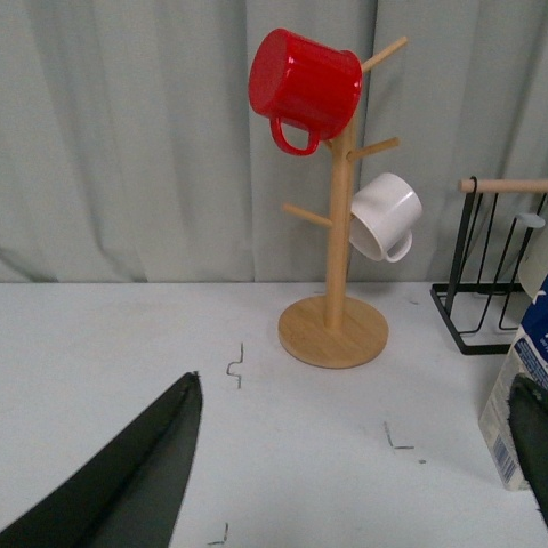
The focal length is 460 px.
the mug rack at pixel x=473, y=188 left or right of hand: Right.
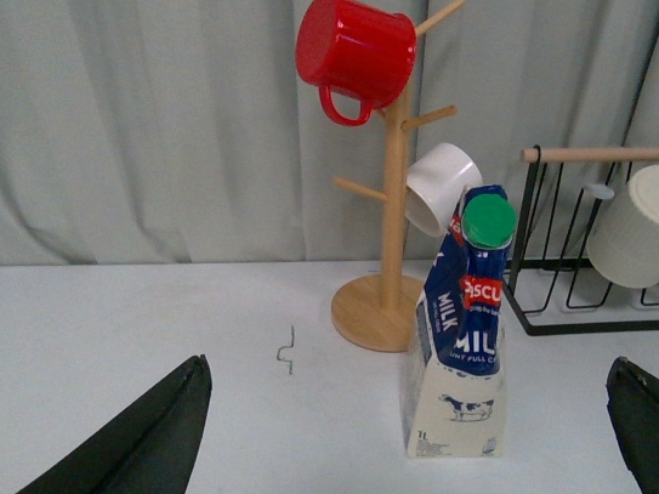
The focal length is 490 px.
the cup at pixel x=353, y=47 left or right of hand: Left.
